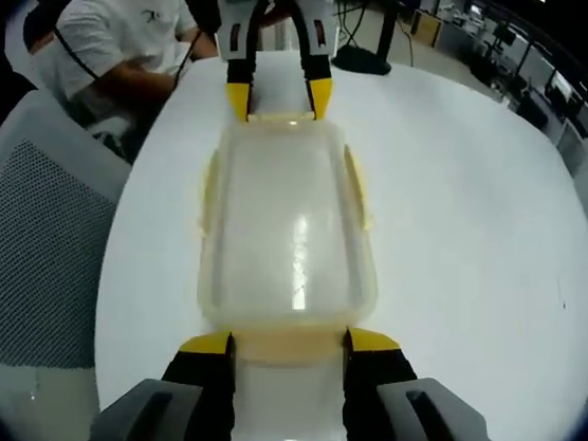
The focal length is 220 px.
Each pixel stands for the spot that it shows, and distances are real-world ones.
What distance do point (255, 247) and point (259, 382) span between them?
9.2 cm

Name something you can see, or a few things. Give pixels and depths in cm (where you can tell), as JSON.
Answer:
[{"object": "round white table", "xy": [473, 228], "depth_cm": 17.3}, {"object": "grey mesh office chair", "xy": [30, 251]}, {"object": "white shirt", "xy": [120, 33]}, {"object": "clear plastic container", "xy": [287, 228]}]

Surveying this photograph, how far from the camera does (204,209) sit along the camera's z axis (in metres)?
0.160

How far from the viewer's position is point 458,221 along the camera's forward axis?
0.175 meters

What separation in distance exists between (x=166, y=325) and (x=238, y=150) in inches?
6.32

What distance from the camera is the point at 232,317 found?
12.4cm

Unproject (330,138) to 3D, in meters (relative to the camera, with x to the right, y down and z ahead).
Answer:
(0.036, -0.081, 0.209)

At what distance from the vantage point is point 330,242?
0.522ft

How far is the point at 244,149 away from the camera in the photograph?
19.7 centimetres

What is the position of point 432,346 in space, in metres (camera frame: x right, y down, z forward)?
(0.106, 0.095, 0.127)

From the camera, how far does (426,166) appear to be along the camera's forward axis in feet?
0.668

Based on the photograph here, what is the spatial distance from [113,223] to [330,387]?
22.9 centimetres

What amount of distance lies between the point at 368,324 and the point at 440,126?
274 millimetres

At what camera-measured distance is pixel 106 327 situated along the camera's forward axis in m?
0.121

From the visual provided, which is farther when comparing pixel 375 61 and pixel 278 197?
pixel 375 61

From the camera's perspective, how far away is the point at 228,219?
15.4 cm

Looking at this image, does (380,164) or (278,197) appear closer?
(278,197)

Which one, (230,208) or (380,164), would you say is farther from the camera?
(380,164)
